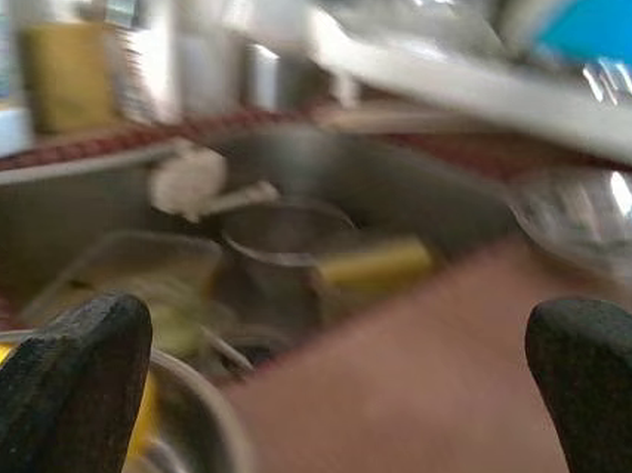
<question>Is it point (56, 414) or point (203, 441) that's farther from the camera?</question>
<answer>point (203, 441)</answer>
<question>How far does point (231, 314) lie from the point of view of this shot? [cm]</question>
<answer>53.5 cm</answer>
<question>What's the distance between point (209, 219) and point (56, 414)? [cm]</question>
<answer>54.6 cm</answer>
<question>Q: distance between point (203, 441) and point (188, 65)? [cm]</question>
<answer>46.0 cm</answer>
<question>How far off is point (271, 203) from whoever took this picture? [cm]</question>
<answer>64.8 cm</answer>
<question>How far do you reckon point (271, 203) is from point (231, 314)? [cm]</question>
<answer>15.7 cm</answer>
